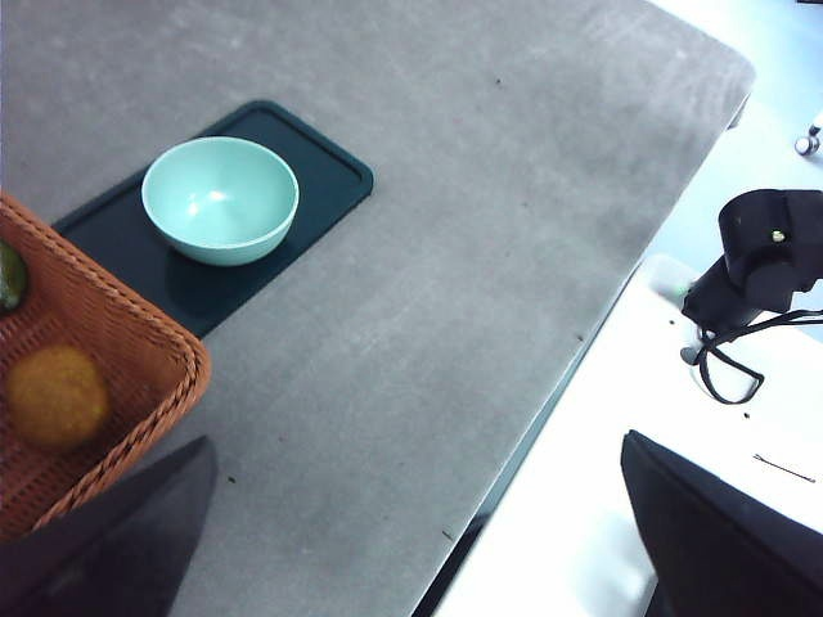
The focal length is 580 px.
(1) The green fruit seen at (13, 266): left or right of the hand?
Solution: Left.
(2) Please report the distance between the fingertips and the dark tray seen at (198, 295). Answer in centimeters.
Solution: 41.0 cm.
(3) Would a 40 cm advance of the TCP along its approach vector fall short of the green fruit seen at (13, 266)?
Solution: No.
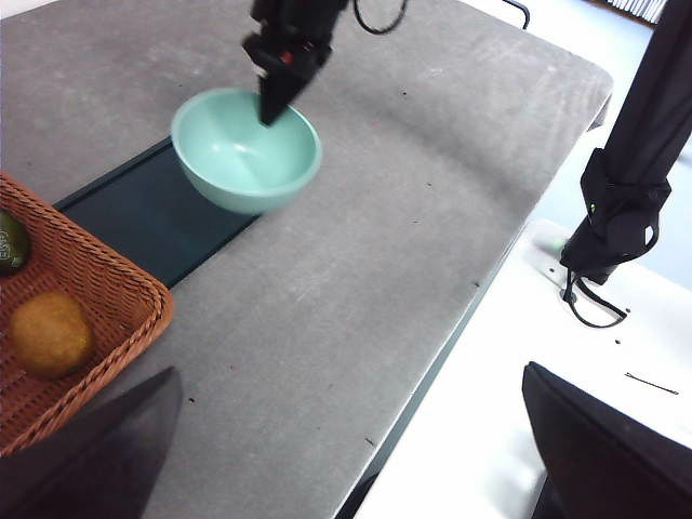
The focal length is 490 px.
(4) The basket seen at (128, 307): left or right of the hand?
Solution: Left.
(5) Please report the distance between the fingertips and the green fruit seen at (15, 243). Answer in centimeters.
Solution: 44.1 cm.
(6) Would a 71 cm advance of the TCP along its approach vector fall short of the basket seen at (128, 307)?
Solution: No.
